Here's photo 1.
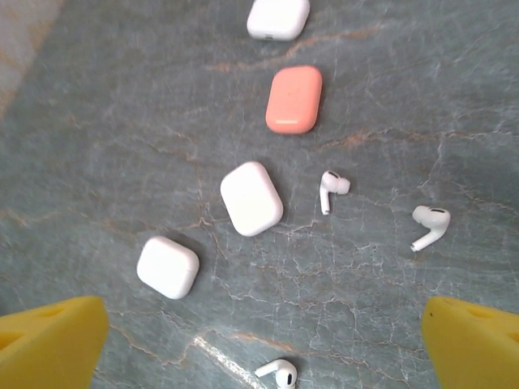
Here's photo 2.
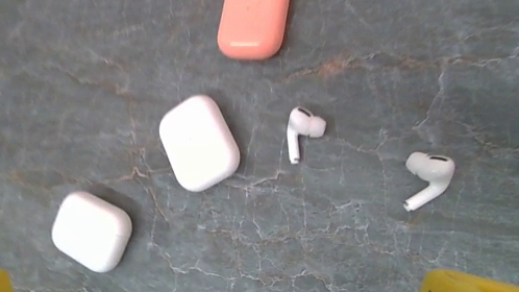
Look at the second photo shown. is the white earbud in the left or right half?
right
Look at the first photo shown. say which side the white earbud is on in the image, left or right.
right
